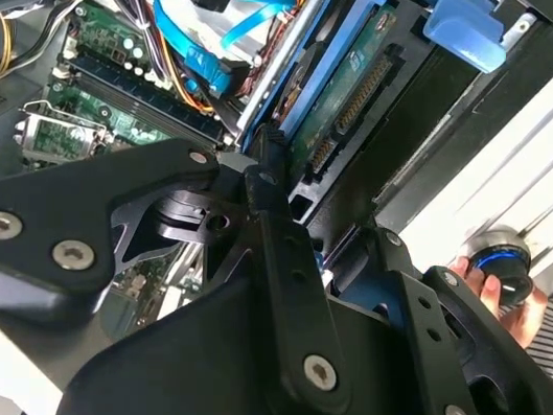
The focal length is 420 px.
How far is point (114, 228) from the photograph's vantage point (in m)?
0.089

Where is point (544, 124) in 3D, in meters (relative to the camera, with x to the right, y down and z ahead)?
(0.242, -0.075, 0.368)

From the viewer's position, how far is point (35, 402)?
0.207 ft

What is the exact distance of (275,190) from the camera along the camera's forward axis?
0.114 meters

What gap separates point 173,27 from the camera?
0.557 ft

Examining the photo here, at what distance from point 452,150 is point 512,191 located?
263 mm

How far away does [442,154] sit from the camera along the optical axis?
0.653 feet

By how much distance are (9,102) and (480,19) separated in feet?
1.161

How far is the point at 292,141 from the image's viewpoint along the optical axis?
148 millimetres

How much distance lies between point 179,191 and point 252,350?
45 millimetres

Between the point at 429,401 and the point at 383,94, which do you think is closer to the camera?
the point at 429,401

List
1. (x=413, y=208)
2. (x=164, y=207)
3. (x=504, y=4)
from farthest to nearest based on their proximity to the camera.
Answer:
(x=413, y=208), (x=504, y=4), (x=164, y=207)

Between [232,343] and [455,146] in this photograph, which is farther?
[455,146]

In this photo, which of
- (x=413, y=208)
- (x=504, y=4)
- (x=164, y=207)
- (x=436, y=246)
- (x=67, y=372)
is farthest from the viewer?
(x=436, y=246)

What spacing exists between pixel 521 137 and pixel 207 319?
0.396 meters

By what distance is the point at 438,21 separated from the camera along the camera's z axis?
0.097 meters

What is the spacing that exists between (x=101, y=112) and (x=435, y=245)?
1.196 ft

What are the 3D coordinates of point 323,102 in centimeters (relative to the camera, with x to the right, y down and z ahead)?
(1.5, -3.4, 13.4)

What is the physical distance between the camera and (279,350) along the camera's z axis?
64mm

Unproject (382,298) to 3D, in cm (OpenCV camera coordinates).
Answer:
(2.6, 2.2, 10.3)

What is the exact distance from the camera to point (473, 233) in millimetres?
444

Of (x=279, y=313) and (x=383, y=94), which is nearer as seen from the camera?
(x=279, y=313)
